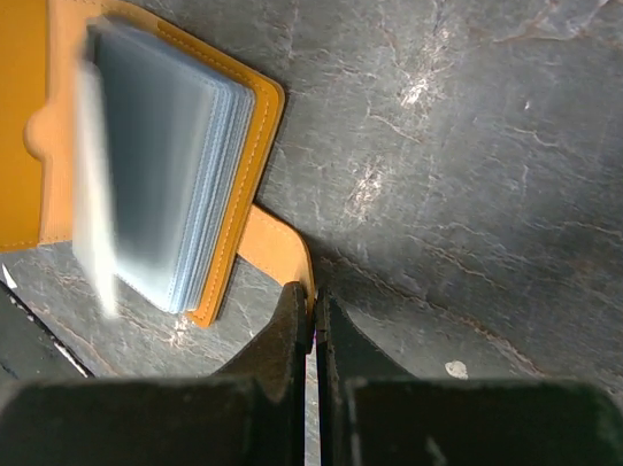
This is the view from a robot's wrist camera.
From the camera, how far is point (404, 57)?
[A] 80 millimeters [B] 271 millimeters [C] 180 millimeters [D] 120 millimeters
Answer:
[D]
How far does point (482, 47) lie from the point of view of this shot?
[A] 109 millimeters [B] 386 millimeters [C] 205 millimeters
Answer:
[A]
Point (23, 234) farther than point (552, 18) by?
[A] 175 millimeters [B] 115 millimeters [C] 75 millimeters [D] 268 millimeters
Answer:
[C]
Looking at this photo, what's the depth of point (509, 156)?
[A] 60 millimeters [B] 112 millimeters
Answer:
[B]
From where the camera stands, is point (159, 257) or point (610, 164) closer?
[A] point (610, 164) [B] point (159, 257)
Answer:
[A]
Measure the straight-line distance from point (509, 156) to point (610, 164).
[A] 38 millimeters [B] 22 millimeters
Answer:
[B]
